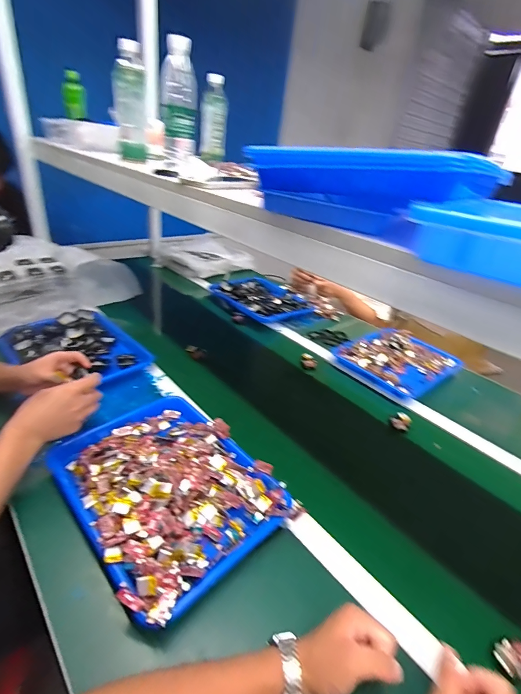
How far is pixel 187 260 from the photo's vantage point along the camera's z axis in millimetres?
1349

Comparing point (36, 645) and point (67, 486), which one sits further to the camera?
point (36, 645)

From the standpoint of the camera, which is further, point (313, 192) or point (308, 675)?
point (313, 192)

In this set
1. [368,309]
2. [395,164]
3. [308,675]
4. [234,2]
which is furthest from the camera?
[234,2]

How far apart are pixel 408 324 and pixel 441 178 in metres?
2.09

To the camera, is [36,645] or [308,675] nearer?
[308,675]

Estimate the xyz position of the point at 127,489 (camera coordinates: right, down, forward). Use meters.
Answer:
(-0.187, 0.201, 0.496)

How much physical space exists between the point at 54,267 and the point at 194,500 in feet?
2.40

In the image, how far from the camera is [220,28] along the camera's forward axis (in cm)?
145.9

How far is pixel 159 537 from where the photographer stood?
1.481 ft

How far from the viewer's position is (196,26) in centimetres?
133.1

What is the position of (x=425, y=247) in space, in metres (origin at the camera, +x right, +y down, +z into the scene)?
(0.142, -0.086, 0.304)

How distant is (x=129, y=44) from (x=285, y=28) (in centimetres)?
153.6

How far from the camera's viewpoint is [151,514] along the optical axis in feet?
1.54

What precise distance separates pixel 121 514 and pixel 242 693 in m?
0.24

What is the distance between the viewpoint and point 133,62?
0.71 meters

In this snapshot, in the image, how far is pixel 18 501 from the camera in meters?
0.51

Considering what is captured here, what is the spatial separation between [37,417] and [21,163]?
1104 millimetres

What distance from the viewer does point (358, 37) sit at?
204.0cm

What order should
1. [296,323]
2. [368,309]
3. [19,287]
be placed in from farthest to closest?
[368,309] → [296,323] → [19,287]

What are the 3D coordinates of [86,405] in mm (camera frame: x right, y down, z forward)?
(-280, 94, 568)

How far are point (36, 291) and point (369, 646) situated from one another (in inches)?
38.35

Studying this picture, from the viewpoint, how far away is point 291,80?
2014 millimetres
